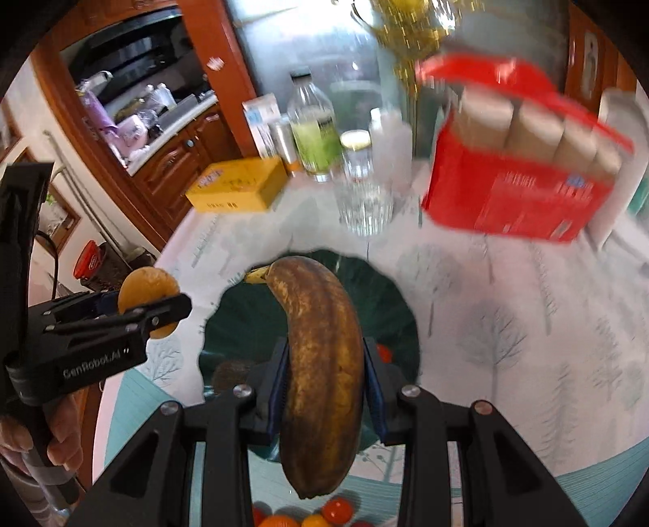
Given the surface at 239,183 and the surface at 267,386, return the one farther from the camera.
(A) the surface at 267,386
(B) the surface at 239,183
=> (B)
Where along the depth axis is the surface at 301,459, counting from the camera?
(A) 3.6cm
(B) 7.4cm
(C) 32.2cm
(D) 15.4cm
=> (B)
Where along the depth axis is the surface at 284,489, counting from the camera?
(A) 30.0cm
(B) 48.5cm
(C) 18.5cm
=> (C)
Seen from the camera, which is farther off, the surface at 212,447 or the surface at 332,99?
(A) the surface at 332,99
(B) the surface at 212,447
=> (A)
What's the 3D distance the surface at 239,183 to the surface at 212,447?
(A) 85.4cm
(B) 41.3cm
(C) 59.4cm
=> (B)
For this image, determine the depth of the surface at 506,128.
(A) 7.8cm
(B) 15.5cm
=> (B)
